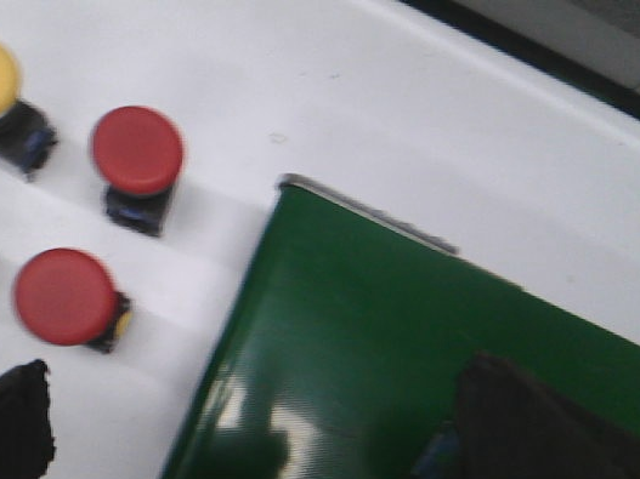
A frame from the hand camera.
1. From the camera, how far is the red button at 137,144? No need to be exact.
Maybe 24 centimeters.
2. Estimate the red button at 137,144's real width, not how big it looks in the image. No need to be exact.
About 4 centimeters.
